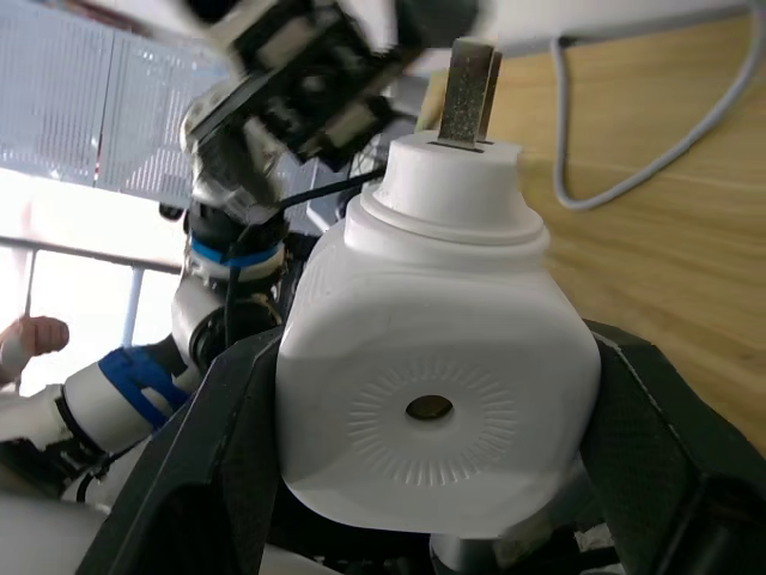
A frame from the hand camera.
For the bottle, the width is 5.2 centimeters.
